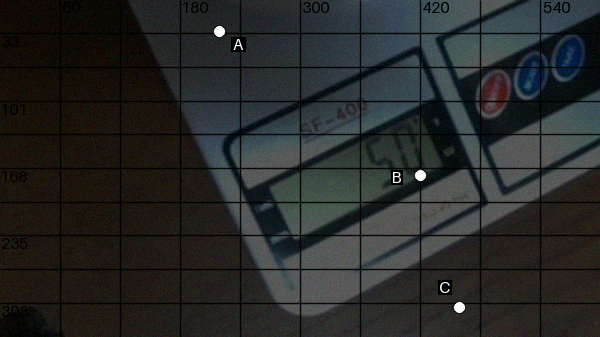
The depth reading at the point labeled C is 244 millimetres.
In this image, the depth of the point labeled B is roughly 225 millimetres.
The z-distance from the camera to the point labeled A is 215 millimetres.
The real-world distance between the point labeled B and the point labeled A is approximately 76 millimetres.
